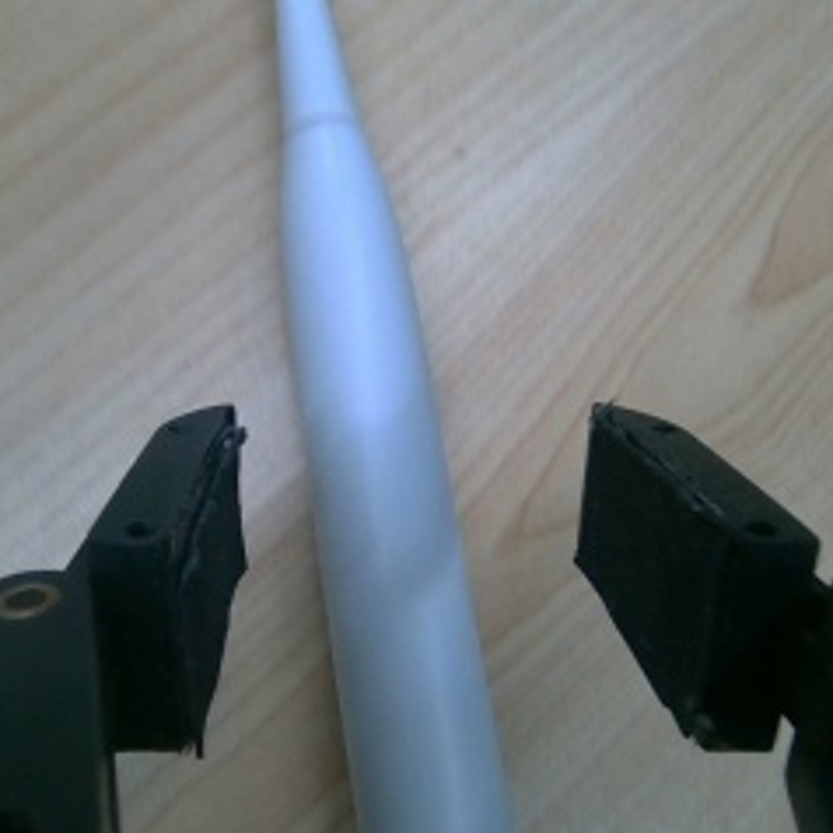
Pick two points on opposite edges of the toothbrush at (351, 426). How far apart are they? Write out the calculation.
Real size ≈ 2.3 cm
Edges: (306, 433), (434, 414)
Size in pixels = √((434 - 306)² + (433 - 414)²) = 129 px
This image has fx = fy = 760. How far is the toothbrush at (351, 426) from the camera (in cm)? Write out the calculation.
Depth = focal length · real size / size in pixels = 760 · 2.3 / 129 = 13.6 cm
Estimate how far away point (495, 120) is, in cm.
16.1
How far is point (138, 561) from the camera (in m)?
0.069
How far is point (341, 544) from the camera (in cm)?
13.1
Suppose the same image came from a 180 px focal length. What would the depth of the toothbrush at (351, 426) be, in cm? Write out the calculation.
Depth = focal length · real size / size in pixels = 180 · 2.3 / 129 = 3.2 cm
